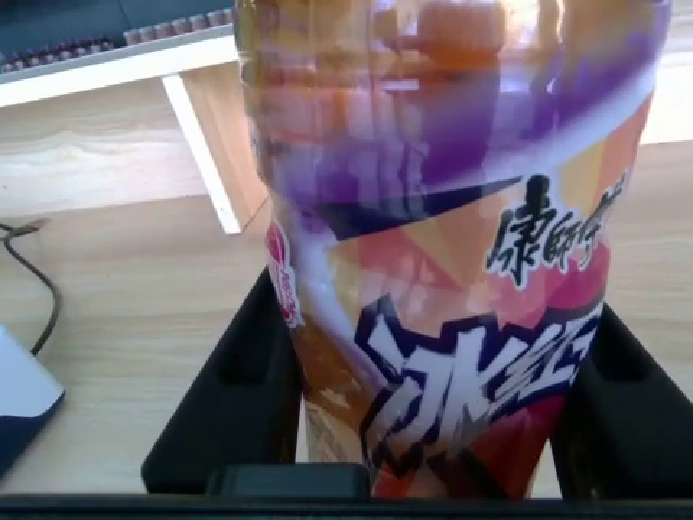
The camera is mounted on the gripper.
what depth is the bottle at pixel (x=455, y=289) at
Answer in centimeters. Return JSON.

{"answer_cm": 6.6}

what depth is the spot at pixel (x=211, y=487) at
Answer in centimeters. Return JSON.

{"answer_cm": 6.4}

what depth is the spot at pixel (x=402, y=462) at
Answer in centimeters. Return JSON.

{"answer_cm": 8.3}

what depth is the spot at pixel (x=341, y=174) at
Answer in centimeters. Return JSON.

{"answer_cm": 6.3}

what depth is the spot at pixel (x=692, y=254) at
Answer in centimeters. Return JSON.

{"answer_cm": 30.5}

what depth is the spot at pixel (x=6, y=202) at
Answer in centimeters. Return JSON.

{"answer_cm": 68.4}

